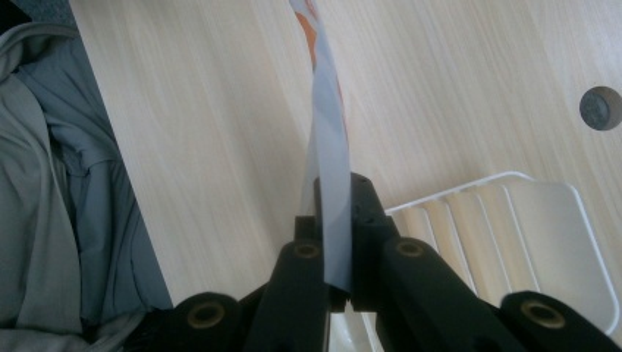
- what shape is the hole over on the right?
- round
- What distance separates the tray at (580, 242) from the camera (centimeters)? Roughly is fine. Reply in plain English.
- The tray at (580, 242) appears at a camera distance of 27 cm.
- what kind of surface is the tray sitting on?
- a light wood-grain tabletop
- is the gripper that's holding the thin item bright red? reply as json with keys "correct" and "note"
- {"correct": false, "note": "the gripper is black, not bright red"}
